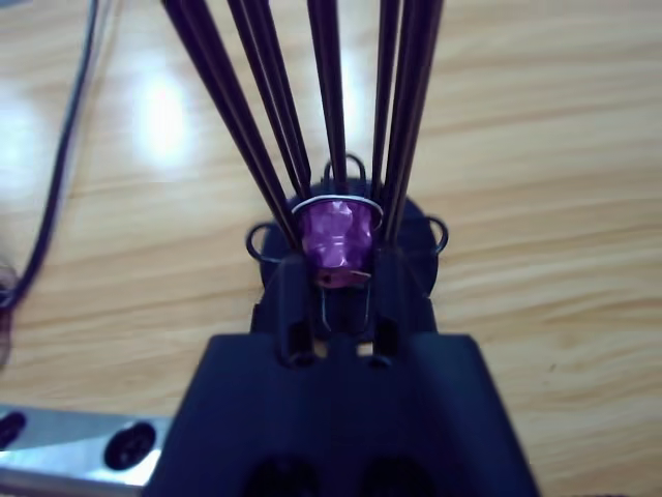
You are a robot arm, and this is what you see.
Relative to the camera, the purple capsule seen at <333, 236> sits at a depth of 10 centimeters.
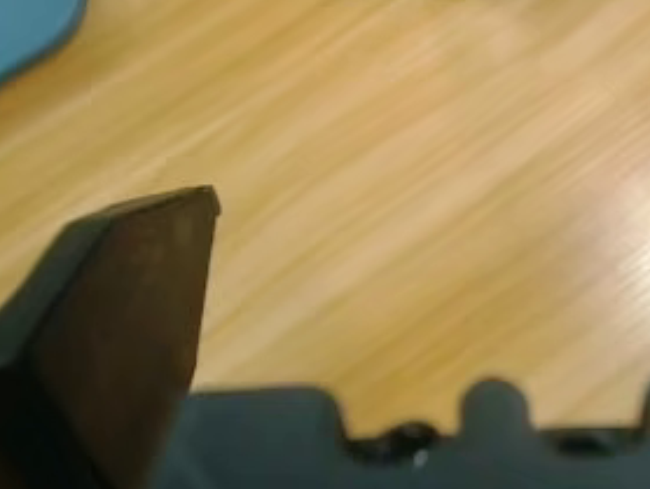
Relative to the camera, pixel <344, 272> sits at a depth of 30 centimeters.
